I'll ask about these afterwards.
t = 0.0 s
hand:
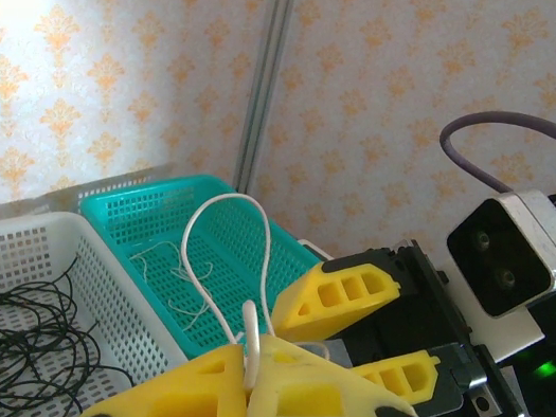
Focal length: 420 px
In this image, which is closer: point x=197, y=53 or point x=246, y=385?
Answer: point x=246, y=385
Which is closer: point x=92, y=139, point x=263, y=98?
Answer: point x=92, y=139
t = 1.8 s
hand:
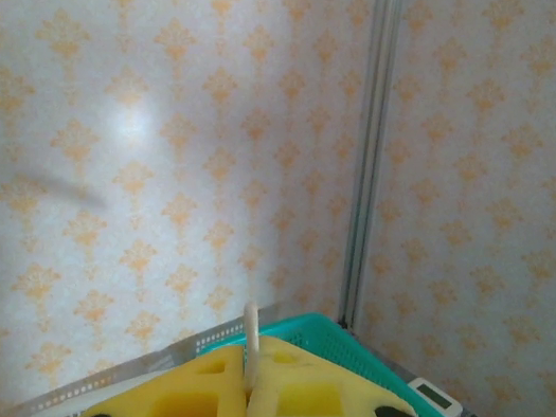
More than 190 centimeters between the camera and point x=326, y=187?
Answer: no
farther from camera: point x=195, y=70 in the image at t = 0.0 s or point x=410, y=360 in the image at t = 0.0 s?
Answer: point x=195, y=70 in the image at t = 0.0 s
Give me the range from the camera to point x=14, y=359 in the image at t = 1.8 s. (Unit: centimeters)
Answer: 53.6 centimeters
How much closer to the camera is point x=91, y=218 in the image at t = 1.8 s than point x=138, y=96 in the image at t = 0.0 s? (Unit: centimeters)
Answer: 11.7 centimeters
